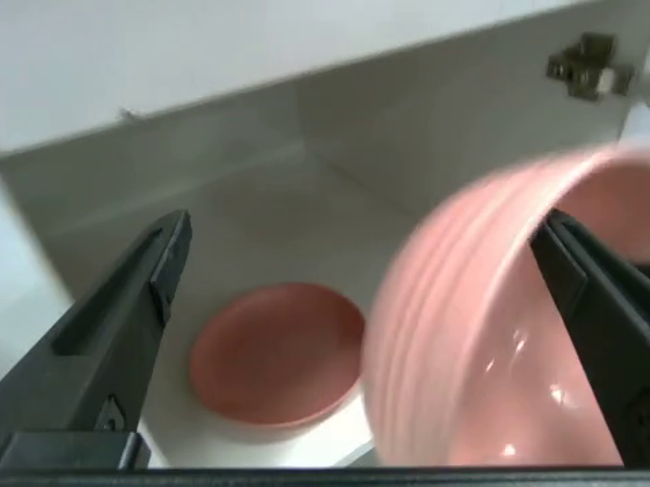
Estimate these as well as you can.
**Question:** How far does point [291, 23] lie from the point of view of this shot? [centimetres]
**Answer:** 15 centimetres

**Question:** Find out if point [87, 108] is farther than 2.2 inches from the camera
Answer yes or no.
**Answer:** Yes

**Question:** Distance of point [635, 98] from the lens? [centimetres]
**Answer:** 32 centimetres

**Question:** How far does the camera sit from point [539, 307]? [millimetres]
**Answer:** 185 millimetres

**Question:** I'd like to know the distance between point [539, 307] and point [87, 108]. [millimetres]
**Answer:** 181 millimetres

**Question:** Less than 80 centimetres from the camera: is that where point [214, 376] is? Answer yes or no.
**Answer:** Yes

